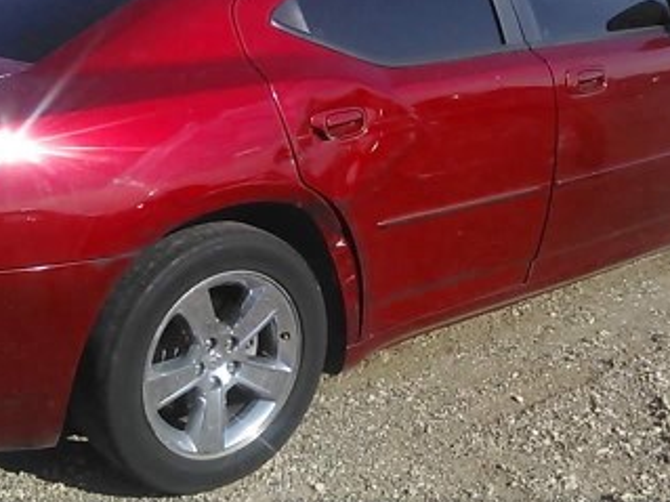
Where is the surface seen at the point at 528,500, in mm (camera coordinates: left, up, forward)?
(-533, -691, 3297)

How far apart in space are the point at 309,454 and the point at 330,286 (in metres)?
0.51

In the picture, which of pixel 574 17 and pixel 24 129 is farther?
pixel 574 17

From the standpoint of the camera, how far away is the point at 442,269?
368 cm

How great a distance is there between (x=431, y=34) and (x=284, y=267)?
3.01ft

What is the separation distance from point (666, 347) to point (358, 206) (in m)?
1.56

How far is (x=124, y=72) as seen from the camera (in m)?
2.95

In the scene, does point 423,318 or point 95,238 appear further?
point 423,318

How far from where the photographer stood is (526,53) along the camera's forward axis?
12.6ft

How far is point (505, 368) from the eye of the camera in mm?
4104

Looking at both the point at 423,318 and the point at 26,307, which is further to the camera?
the point at 423,318

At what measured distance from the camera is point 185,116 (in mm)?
2947

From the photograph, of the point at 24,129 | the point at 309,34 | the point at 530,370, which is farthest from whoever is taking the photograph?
the point at 530,370

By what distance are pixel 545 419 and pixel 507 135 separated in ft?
2.96

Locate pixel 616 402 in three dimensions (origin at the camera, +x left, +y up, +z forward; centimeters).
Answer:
(-91, -49, 389)

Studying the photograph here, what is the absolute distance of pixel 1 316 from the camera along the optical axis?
8.96ft

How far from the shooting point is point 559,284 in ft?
13.7

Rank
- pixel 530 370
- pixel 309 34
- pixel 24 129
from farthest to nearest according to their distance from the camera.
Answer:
pixel 530 370, pixel 309 34, pixel 24 129

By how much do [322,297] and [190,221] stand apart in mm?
561

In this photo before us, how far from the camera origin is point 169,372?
3110 millimetres

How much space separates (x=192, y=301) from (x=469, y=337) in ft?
5.05

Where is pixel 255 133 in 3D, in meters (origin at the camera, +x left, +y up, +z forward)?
(0.21, 0.31, 3.07)

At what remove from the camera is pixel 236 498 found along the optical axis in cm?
326
